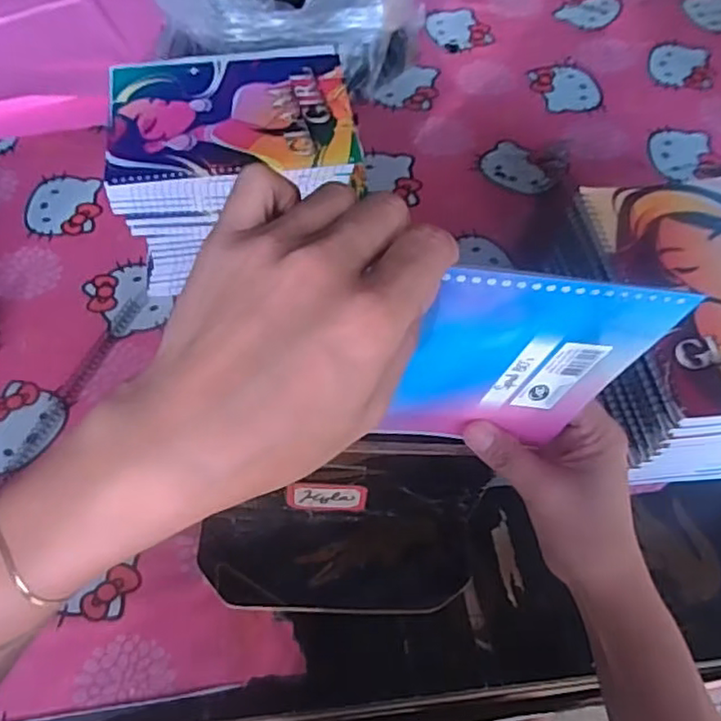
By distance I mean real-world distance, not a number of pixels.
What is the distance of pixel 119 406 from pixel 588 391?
24.1cm

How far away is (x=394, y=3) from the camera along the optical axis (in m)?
0.742

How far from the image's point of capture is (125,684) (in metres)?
0.412

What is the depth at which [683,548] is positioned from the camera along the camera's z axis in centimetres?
49.4

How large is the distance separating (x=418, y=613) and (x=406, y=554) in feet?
0.141

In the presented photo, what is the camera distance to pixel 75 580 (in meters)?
0.220

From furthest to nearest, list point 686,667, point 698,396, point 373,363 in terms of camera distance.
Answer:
1. point 698,396
2. point 686,667
3. point 373,363

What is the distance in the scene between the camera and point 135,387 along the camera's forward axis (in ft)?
0.726

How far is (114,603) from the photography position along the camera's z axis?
1.446 ft

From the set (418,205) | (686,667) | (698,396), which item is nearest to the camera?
(686,667)

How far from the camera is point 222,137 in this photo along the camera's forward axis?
0.548 metres

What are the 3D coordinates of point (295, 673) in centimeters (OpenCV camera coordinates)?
(-4.4, 21.3, 42.1)

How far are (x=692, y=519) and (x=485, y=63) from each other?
22.51 inches

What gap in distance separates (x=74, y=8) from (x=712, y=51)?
0.766m

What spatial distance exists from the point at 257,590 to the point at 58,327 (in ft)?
1.013

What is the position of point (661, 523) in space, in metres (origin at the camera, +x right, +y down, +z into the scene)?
(0.229, 0.127, 0.506)

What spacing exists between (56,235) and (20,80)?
0.252 metres

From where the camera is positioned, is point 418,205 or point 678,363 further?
point 418,205

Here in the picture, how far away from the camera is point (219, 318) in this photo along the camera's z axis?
0.218 m

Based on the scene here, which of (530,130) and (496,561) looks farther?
(530,130)

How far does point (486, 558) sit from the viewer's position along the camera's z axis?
480 mm

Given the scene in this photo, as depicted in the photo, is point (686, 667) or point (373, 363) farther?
point (686, 667)

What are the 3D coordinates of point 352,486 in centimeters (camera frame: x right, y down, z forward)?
(-0.6, 8.8, 43.8)
